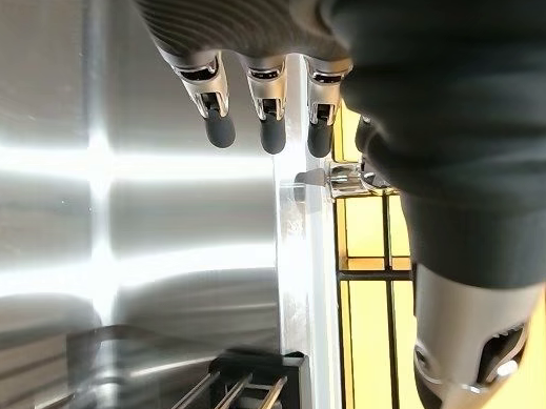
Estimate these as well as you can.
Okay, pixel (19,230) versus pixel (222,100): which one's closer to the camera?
pixel (222,100)

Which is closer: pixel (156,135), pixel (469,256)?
pixel (469,256)

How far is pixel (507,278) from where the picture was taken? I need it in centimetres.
5.8

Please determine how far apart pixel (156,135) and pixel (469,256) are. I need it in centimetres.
41.8

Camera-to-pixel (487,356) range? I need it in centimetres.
6.9

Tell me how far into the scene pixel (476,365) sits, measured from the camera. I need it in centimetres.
7.0

